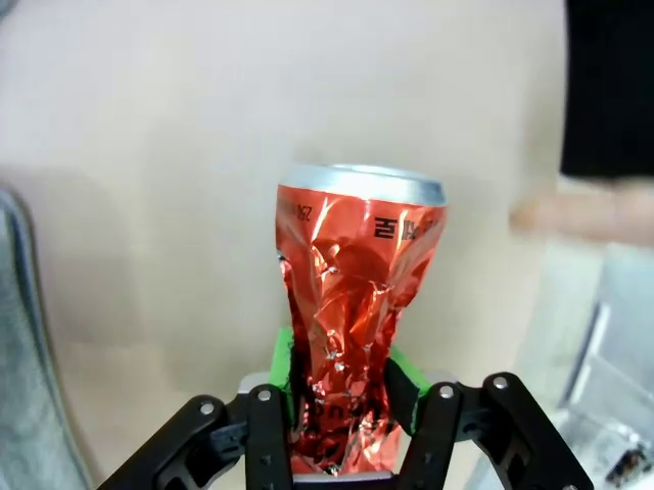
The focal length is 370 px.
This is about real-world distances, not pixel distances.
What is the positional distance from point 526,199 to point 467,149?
0.040 meters

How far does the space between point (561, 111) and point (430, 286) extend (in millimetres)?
112

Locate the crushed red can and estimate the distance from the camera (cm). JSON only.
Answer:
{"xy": [353, 306], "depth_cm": 10.1}

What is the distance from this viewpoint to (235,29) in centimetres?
12.9

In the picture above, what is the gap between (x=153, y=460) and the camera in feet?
0.250

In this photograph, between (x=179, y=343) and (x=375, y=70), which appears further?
(x=179, y=343)

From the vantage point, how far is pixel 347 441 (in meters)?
0.114

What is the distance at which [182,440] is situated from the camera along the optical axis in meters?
0.085

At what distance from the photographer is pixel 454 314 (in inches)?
6.74

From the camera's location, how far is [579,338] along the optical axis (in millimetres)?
1291

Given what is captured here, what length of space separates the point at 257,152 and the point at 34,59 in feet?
0.408

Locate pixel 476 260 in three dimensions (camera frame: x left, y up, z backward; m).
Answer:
(-0.070, -0.003, -0.165)

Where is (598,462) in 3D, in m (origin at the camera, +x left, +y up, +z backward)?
(-1.317, -1.008, -1.248)

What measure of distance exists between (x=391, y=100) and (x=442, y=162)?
0.034m

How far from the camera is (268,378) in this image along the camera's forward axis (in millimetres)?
116

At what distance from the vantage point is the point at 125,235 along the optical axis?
0.476ft
